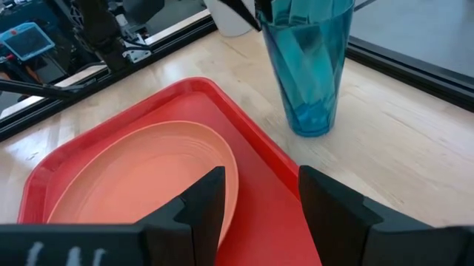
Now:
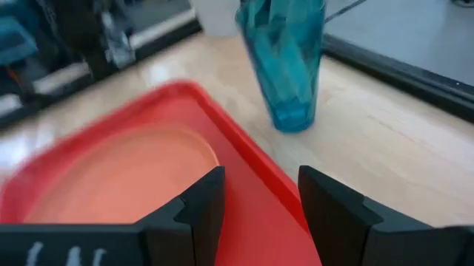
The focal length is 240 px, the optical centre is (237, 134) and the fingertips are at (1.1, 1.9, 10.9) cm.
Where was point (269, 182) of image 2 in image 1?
[282, 175]
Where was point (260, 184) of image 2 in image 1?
[274, 177]
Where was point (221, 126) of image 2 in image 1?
[235, 121]
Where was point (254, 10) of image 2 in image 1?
[276, 9]
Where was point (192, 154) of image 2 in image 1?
[206, 149]
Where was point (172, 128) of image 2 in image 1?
[186, 123]
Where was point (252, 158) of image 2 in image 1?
[267, 152]
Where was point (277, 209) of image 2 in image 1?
[290, 202]
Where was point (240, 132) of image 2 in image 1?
[253, 126]
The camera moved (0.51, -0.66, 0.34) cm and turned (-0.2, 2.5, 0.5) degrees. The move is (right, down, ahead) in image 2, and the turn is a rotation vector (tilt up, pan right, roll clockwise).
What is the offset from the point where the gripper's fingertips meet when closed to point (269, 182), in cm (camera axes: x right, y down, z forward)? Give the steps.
Same point in image 1: (282, 175)
Lens distortion: small
Corrected for the turn = (282, 175) rotated by (0.2, -2.5, -0.5) degrees = (272, 174)
Shift in y = 174 - 182 = -8 px, too small to triangulate
Depth by eye ≈ 27.0 cm
Right of the camera = (x - centre x) × depth / focal length = (269 - 237) × 27.0 / 240 = 3.6 cm
Down from the camera = (y - centre y) × depth / focal length = (182 - 134) × 27.0 / 240 = 5.4 cm
From the fingertips = (right, down, depth) - fingertips = (3.6, 5.4, 27.0) - (1.1, 1.9, 10.9) = (2.5, 3.5, 16.1) cm
Would closing now pinch that exact spot? no
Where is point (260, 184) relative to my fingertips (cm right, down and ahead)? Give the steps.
Same point in image 1: (274, 177)
Lens distortion: small
Corrected for the turn = (274, 177) rotated by (0.2, -2.5, -0.5) degrees = (264, 176)
Shift in y = 176 - 184 = -8 px, too small to triangulate
Depth by eye ≈ 28.1 cm
Right of the camera = (x - centre x) × depth / focal length = (260 - 237) × 28.1 / 240 = 2.7 cm
Down from the camera = (y - centre y) × depth / focal length = (184 - 134) × 28.1 / 240 = 5.9 cm
From the fingertips = (right, down, depth) - fingertips = (2.7, 5.9, 28.1) - (1.1, 1.9, 10.9) = (1.6, 4.0, 17.2) cm
Would closing now pinch that exact spot? no
